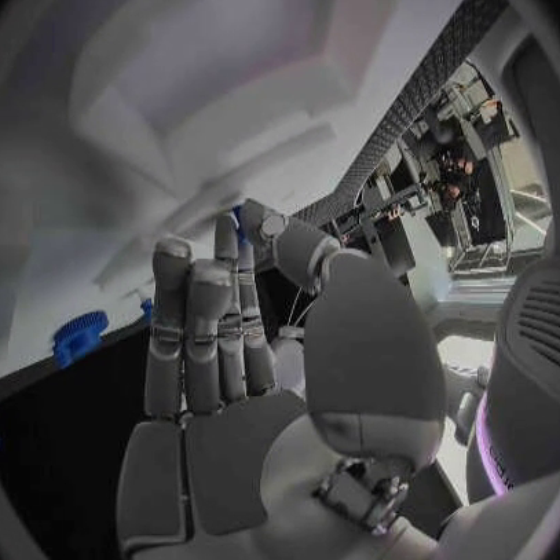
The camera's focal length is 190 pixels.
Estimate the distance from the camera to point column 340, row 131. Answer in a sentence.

I'd say 4.1 in.

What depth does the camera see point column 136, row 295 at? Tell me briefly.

About 6.7 in.

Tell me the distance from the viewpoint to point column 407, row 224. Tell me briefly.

102.9 in, roughly.

